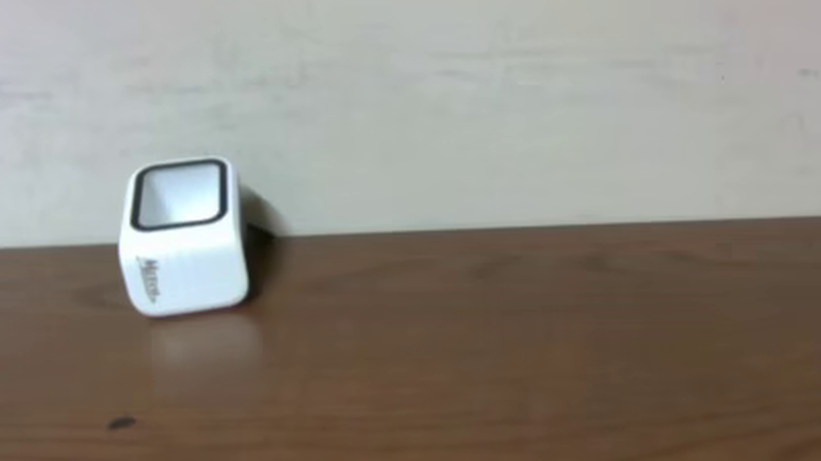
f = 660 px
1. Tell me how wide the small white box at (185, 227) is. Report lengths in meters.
0.087m
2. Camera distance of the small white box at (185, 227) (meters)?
0.476m
